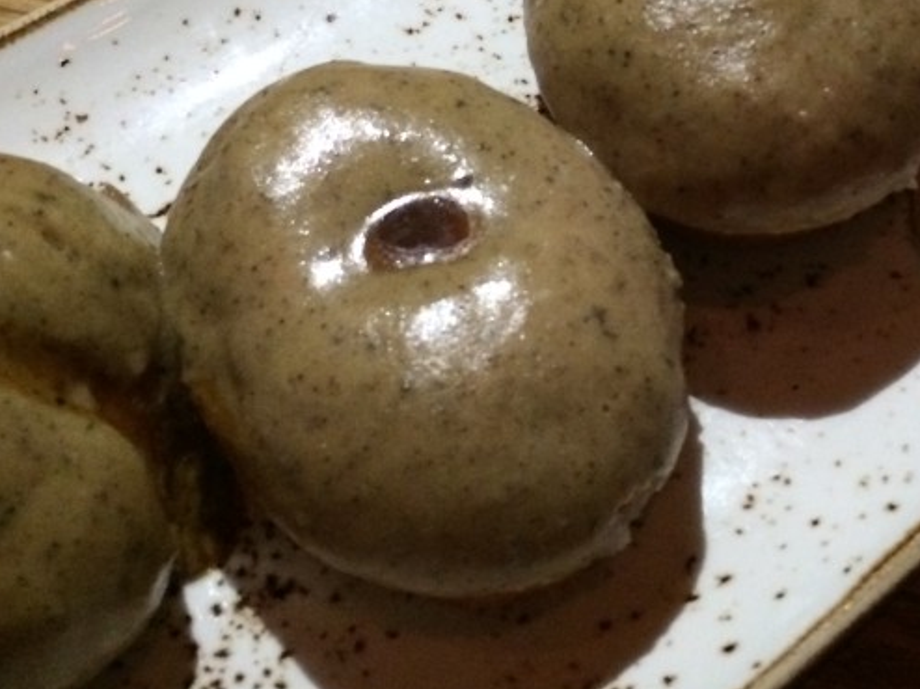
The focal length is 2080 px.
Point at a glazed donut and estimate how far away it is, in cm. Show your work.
Location: (427, 330)
Edges: (235, 108), (613, 548)
Apparent size = √((613 - 235)² + (548 - 108)²) = 580 px
Physical size ≈ 8.2 cm
Distance from the camera = focal length · physical size / apparent size = 2080 · 8.2 / 580 = 29.4 cm
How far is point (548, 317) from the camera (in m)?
0.29
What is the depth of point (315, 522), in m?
0.29
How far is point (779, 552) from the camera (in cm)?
30.9
